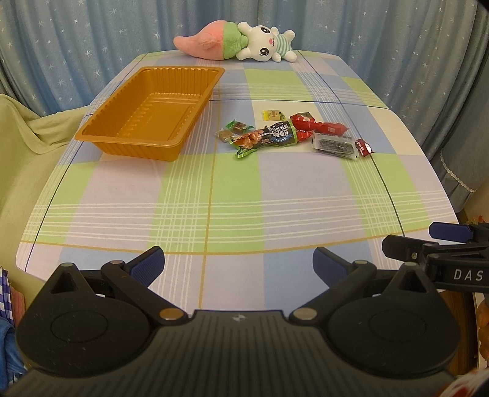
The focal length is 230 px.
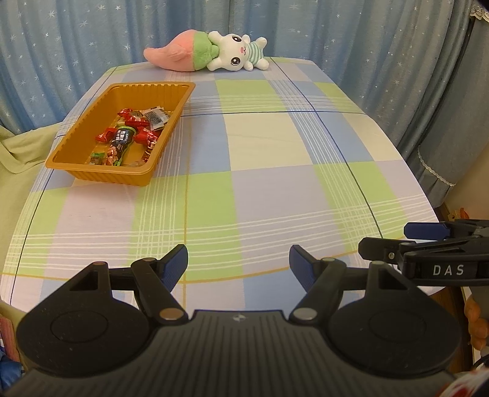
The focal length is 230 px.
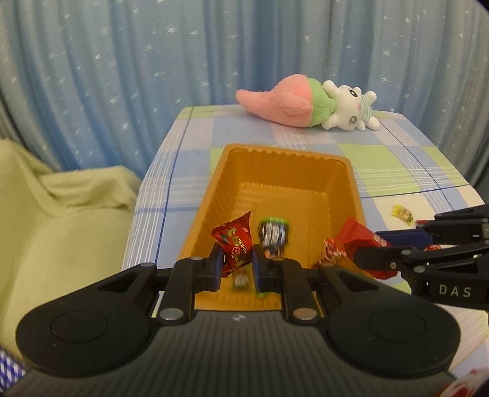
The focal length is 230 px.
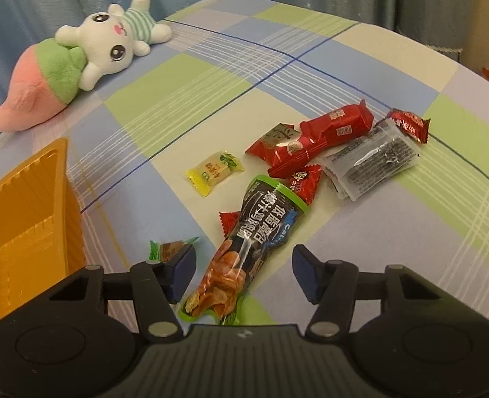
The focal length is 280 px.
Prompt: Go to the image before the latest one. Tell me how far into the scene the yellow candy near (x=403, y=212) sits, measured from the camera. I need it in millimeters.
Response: roughly 331mm

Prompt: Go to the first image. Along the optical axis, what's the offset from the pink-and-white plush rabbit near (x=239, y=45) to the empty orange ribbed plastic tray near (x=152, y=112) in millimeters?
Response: roughly -120mm

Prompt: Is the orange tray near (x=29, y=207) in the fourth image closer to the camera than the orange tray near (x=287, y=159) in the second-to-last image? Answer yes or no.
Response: yes

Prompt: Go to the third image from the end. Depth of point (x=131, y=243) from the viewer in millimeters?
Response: roughly 281mm

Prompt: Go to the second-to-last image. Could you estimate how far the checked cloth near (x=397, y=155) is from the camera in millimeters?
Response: roughly 464mm

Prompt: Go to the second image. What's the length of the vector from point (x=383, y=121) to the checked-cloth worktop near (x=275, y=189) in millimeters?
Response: roughly 1246mm

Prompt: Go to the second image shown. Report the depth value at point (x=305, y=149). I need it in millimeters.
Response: roughly 416mm

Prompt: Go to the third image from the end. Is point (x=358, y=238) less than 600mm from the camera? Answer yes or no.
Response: yes

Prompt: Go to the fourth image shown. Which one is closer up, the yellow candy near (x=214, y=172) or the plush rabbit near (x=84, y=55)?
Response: the yellow candy

